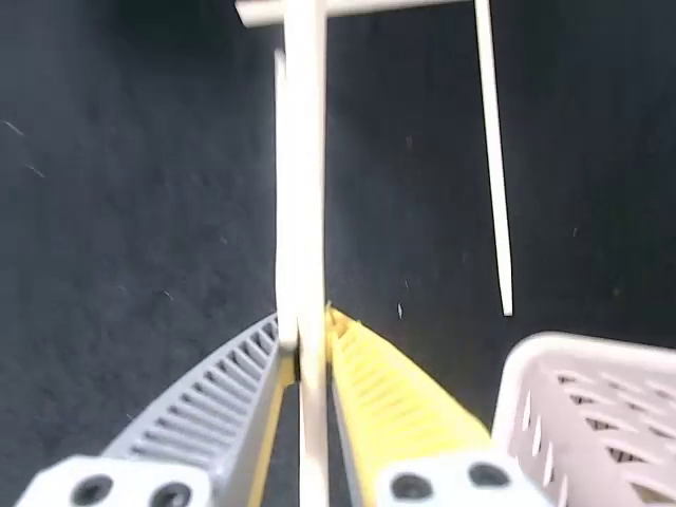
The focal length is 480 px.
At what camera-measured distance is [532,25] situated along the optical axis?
0.796ft

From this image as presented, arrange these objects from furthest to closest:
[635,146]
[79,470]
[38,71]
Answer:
1. [38,71]
2. [635,146]
3. [79,470]

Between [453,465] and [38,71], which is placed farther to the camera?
[38,71]

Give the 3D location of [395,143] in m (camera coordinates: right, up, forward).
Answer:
(0.035, 0.053, 0.246)

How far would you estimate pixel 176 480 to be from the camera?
0.233ft

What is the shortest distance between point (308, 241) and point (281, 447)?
145mm

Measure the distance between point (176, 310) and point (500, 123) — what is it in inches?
7.50

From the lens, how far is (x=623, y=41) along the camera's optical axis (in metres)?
0.236

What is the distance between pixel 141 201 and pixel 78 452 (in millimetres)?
135

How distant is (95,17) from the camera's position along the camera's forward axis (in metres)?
0.278

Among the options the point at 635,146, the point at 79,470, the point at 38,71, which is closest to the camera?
the point at 79,470

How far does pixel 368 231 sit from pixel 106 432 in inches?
6.71

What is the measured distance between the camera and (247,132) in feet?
0.846

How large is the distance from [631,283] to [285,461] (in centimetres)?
18.3

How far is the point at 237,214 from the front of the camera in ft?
0.832

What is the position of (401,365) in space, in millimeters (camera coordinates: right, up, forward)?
(17, -27, 109)

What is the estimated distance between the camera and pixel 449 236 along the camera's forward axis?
0.777 feet

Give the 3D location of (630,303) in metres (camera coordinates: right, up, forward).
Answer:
(0.139, -0.026, 0.222)

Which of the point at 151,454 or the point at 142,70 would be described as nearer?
the point at 151,454

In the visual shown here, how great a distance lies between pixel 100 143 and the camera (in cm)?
26.9

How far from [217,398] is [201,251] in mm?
166

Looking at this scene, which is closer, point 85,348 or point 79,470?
point 79,470

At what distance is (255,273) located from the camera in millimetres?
249
